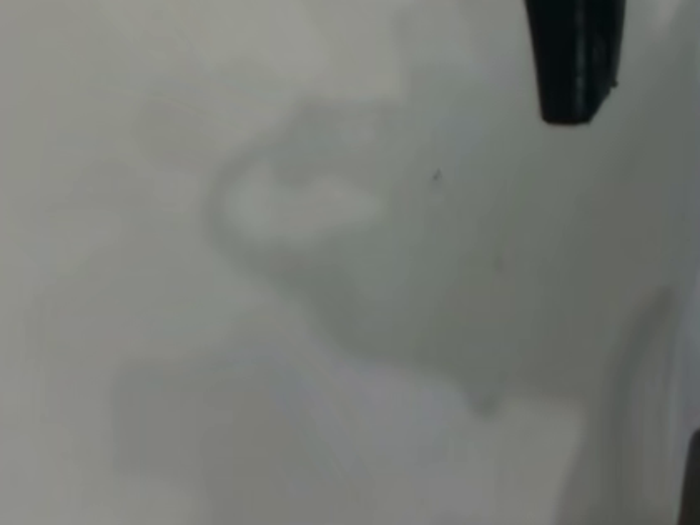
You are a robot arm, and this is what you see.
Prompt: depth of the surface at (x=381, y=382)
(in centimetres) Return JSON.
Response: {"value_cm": 26.1}

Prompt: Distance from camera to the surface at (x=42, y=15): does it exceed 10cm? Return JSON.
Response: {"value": true}

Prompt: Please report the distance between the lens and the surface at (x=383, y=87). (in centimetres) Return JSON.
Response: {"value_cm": 30.2}

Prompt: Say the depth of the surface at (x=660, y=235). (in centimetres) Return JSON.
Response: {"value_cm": 27.0}

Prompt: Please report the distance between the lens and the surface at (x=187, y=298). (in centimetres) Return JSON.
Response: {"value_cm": 27.8}

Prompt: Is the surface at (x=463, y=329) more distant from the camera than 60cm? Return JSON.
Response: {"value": false}

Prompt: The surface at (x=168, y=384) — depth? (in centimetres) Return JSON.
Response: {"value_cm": 26.8}

